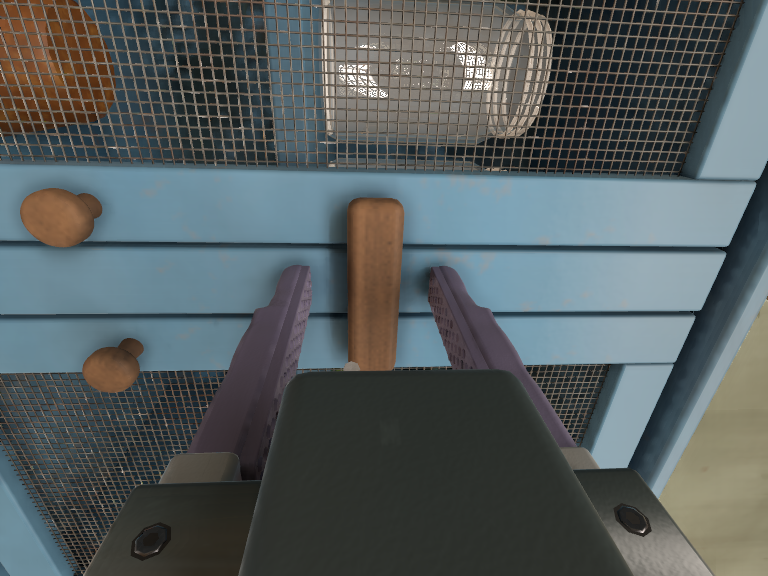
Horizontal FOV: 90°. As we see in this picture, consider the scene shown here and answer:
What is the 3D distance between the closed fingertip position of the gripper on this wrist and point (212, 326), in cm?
7.6

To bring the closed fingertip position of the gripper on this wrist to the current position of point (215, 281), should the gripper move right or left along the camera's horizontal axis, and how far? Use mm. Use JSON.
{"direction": "left", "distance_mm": 67}

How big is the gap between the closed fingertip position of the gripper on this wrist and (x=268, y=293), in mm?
46

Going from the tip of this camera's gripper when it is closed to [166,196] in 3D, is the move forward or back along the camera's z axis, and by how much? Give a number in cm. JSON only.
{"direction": "back", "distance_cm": 2.0}

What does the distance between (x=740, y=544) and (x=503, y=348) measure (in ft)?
3.335

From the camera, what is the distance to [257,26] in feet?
1.034

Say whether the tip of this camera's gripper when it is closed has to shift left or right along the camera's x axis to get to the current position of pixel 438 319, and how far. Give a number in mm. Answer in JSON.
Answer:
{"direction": "right", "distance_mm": 27}

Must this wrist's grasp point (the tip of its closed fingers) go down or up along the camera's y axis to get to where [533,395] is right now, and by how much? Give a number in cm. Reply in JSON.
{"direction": "down", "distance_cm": 2.8}

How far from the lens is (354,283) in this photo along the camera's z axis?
15.4 cm

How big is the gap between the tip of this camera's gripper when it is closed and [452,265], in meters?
0.037

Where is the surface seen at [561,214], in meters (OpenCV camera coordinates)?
(0.076, -0.031, 0.163)

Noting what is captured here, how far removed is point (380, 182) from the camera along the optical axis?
0.498 ft

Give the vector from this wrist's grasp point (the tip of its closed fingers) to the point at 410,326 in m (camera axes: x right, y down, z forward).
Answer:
(0.018, 0.021, 0.014)

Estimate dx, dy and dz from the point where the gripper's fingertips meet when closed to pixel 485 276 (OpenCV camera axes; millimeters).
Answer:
(52, -3, 5)

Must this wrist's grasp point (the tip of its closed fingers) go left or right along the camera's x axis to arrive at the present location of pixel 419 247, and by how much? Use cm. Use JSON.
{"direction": "right", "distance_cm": 2.1}

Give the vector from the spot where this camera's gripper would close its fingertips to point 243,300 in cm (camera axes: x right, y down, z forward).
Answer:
(-5.7, 0.8, 0.2)

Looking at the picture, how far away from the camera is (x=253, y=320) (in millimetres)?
121

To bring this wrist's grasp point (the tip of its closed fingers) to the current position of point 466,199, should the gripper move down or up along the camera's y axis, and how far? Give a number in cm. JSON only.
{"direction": "up", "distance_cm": 3.4}

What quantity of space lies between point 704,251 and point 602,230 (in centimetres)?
5.4

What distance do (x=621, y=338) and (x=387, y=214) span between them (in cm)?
14.1
